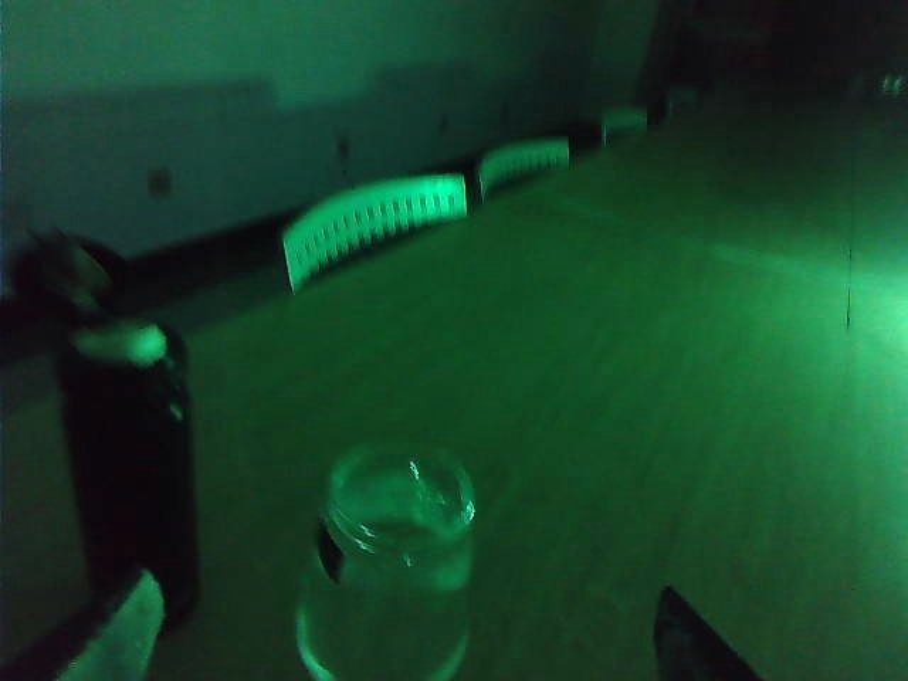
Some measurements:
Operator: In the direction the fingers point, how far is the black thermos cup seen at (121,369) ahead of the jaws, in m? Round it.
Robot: 0.21 m
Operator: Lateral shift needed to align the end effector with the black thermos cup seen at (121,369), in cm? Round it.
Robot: left by 17 cm
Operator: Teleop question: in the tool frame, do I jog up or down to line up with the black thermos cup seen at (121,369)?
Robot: down
